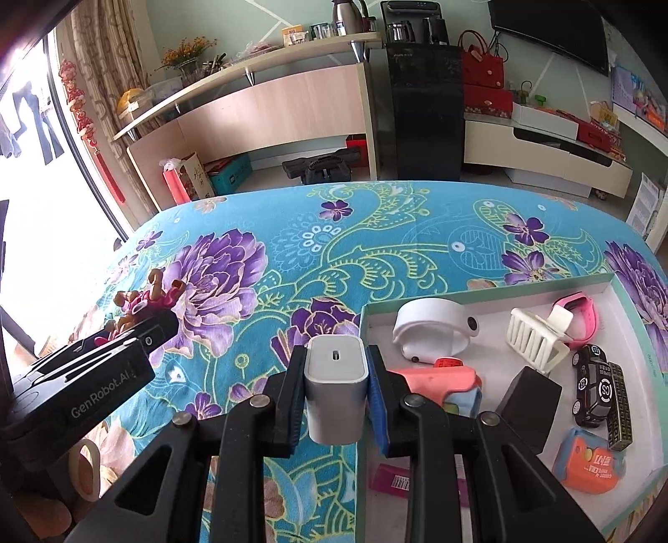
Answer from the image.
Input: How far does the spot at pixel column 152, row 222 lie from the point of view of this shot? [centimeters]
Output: Approximately 45.2 centimeters.
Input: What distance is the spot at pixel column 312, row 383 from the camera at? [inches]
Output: Close to 3.8 inches.
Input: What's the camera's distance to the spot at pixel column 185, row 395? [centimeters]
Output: Roughly 19.2 centimeters.
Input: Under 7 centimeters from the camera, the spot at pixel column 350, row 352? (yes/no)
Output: no
